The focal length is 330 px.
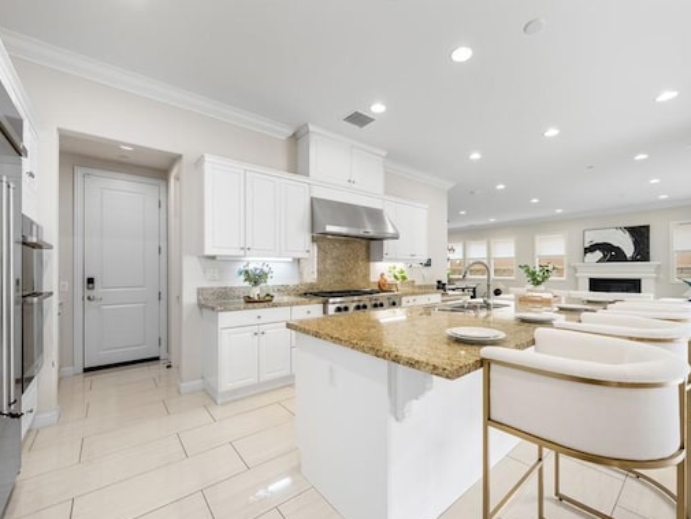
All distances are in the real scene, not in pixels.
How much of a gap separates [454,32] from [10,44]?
3.27 metres

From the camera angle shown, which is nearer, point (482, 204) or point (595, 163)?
point (595, 163)

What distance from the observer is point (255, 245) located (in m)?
3.52

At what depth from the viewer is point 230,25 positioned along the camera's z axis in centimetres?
244

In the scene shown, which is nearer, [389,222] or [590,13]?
[590,13]

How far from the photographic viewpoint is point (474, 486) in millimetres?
1701

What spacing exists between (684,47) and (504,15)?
4.89 feet

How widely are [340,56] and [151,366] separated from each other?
4104 mm

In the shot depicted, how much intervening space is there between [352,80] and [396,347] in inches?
103

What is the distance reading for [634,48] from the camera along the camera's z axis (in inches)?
91.1

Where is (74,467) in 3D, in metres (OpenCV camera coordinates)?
(-1.64, 1.28, 2.13)

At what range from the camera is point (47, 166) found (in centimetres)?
287

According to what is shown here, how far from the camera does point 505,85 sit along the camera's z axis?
2.94m

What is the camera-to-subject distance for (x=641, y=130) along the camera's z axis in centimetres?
364

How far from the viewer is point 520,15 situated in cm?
212

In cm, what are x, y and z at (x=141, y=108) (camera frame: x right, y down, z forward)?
(-186, -139, 328)

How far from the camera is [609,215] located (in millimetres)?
8227

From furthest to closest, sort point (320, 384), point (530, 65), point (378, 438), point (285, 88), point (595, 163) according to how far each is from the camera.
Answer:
point (595, 163), point (285, 88), point (530, 65), point (320, 384), point (378, 438)

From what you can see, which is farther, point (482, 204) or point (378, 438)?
point (482, 204)

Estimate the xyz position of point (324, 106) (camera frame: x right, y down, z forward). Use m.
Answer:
(-0.19, -1.59, 3.49)

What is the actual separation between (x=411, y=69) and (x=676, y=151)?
4368mm

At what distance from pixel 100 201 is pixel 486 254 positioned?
34.3 ft

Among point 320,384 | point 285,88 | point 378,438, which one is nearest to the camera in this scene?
point 378,438
